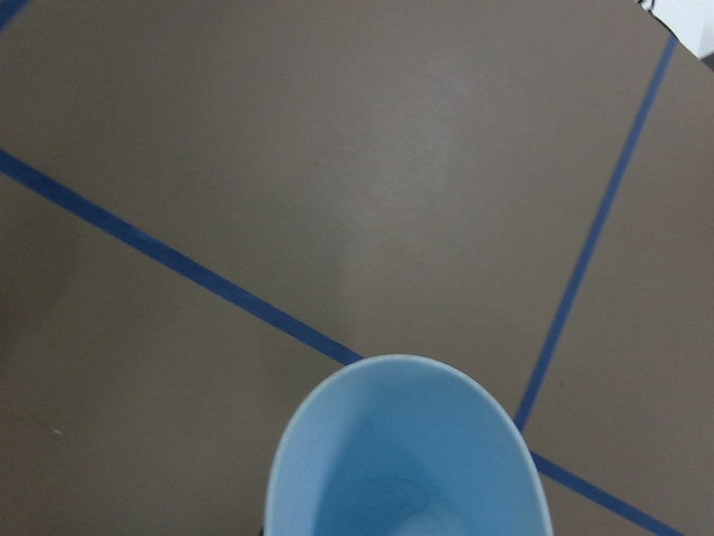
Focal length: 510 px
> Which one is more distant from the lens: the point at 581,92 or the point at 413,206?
The point at 581,92.
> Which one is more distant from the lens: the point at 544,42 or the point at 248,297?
The point at 544,42.
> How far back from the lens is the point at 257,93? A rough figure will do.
31 cm.
